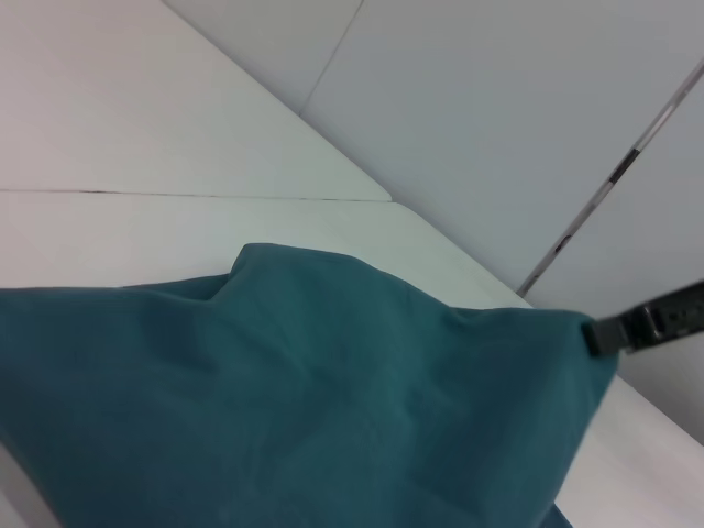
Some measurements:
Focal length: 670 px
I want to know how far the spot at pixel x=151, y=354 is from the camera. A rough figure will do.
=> 32 centimeters
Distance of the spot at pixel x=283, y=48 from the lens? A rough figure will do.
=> 92 centimeters
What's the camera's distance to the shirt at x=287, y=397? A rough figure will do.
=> 34 centimeters
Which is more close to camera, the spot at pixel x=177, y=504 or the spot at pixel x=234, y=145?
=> The spot at pixel x=177, y=504
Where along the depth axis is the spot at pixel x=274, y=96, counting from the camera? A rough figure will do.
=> 94 centimeters
